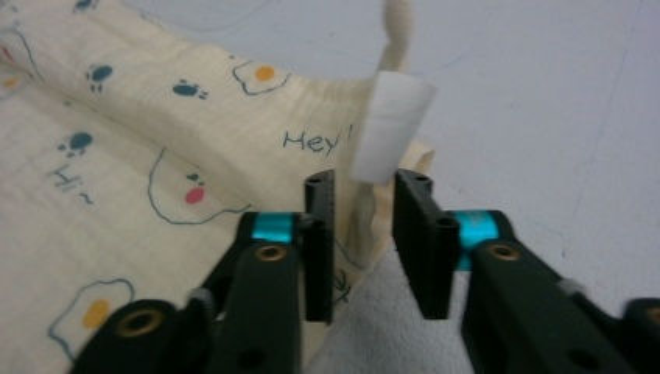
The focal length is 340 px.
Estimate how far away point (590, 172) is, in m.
0.14
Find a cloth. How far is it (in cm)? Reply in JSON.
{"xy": [165, 136], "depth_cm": 15.4}
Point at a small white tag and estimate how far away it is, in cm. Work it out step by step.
Position in the image: (402, 95)
Opposite edges: (378, 182), (408, 76)
Size in pixels = √((408 - 378)² + (182 - 76)²) = 110 px
Actual size ≈ 3.4 cm
Depth = focal length · actual size / size in pixels = 340 · 3.4 / 110 = 10.5 cm
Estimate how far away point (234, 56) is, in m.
0.17
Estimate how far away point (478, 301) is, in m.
0.06
